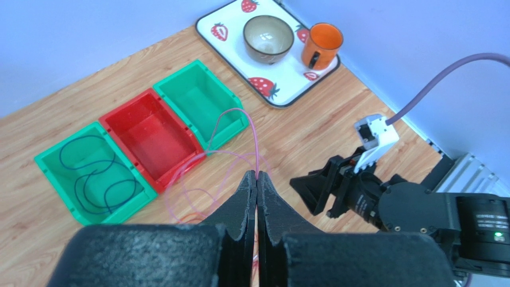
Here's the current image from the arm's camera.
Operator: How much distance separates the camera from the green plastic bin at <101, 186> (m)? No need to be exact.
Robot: 0.52 m
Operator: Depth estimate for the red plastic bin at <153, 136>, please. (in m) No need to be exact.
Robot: 0.57 m
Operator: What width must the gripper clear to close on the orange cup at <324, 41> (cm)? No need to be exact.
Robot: 8 cm
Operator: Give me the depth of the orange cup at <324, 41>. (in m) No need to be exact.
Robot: 0.66 m
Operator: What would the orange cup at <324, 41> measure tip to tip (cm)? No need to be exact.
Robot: 12 cm
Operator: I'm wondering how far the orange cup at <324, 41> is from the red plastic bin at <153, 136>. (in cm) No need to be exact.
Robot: 48 cm
